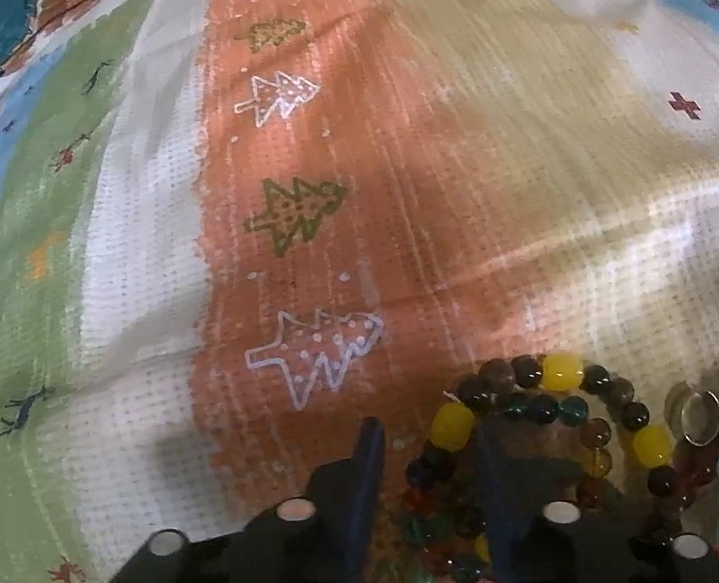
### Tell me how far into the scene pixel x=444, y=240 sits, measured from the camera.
About 14.4 centimetres from the camera.

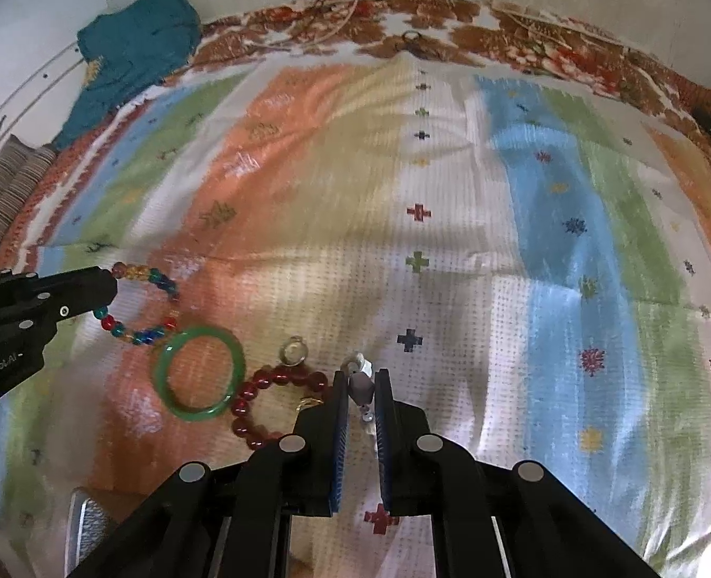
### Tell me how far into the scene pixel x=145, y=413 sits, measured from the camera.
About 19.4 centimetres from the camera.

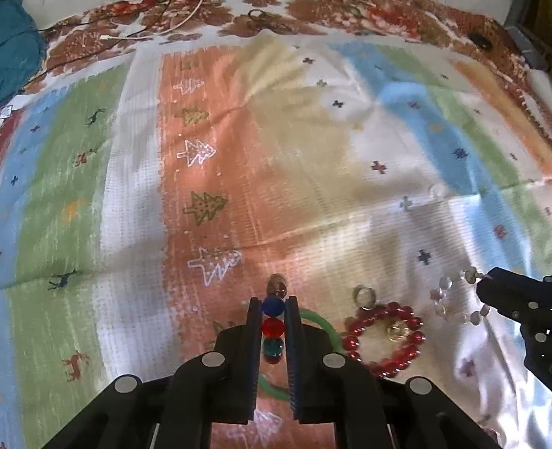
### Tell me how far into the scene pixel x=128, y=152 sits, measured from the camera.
About 27.9 centimetres from the camera.

